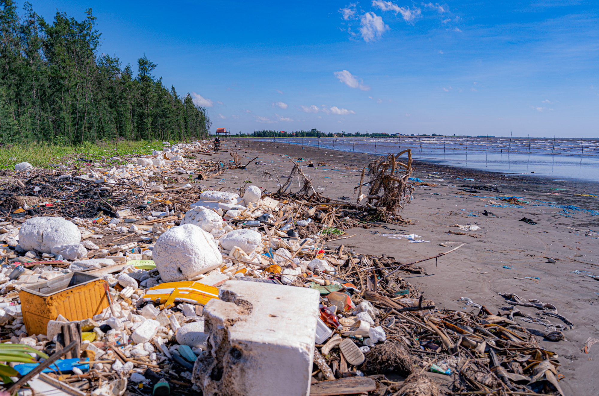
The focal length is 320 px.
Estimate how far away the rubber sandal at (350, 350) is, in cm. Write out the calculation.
Endpoints: (342, 340), (360, 364)
True size ≈ 28.9 cm
Size in pixels = √((360 − 342)² + (364 − 340)²) = 30 px
Distance = focal length × true size ÷ size in pixels = 320 × 28.9 ÷ 30 = 308.3 cm
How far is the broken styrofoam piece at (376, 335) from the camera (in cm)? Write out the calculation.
Endpoints: (368, 334), (385, 334)
True size ≈ 17.8 cm
Size in pixels = 385 − 368 = 17 px
Distance = focal length × true size ÷ size in pixels = 320 × 17.8 ÷ 17 = 335.1 cm
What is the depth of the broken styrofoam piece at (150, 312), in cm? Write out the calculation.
Endpoints: (143, 306), (155, 316)
True size ≈ 15.9 cm
Size in pixels = √((155 − 143)² + (316 − 306)²) = 16 px
Distance = focal length × true size ÷ size in pixels = 320 × 15.9 ÷ 16 = 318.0 cm
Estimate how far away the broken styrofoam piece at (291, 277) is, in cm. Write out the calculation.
Endpoints: (281, 273), (301, 273)
True size ≈ 27.9 cm
Size in pixels = 301 − 281 = 20 px
Distance = focal length × true size ÷ size in pixels = 320 × 27.9 ÷ 20 = 446.4 cm
